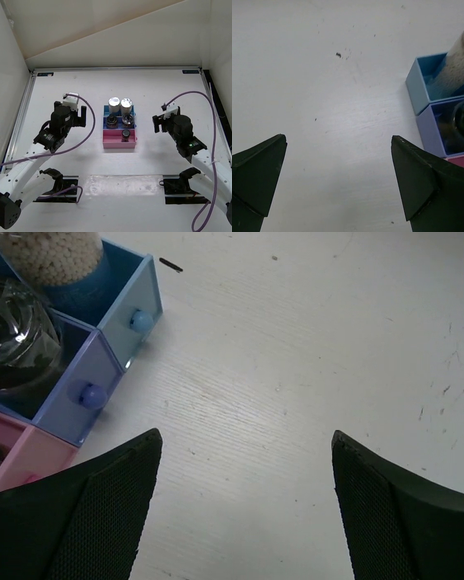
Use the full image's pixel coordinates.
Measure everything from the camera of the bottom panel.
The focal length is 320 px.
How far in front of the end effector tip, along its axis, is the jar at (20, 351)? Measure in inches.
1.9 in
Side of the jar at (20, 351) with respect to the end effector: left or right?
Left
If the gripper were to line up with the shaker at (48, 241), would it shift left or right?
Left
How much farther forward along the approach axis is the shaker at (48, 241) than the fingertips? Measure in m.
0.097 m
